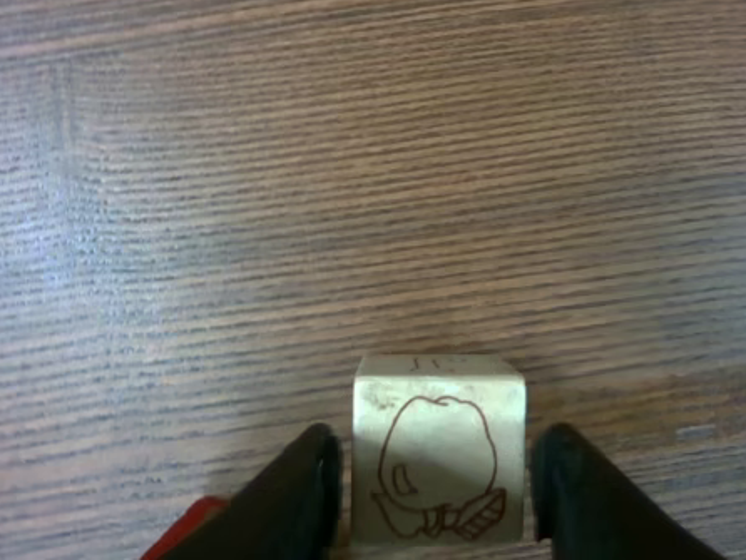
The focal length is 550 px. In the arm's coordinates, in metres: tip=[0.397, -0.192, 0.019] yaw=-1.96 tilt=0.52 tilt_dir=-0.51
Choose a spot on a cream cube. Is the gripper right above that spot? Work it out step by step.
Cream cube: pixel (439, 412)
Going straight down, the gripper lands at: (440, 452)
Error right in the image ≈ -0.001 m
Error up in the image ≈ 0.008 m
Image right, in the arm's axes = (cos(yaw), sin(yaw)) = (cos(-1.96), sin(-1.96)) = (-0.379, -0.925)
Image up, in the arm's axes = (-sin(yaw), cos(yaw)) = (0.925, -0.379)
Move = error right × image right + error up × image up = -0.001 × (-0.379, -0.925) + 0.008 × (0.925, -0.379) = (0.008, -0.002) m
New position = tip + move = (0.397, -0.192) + (0.008, -0.002) = (0.405, -0.194) m
Length of the move = √(0.008² + (-0.002)²) = 0.008 m
Lined up (within 0.02 m)? 0.008 < 0.02, so yes
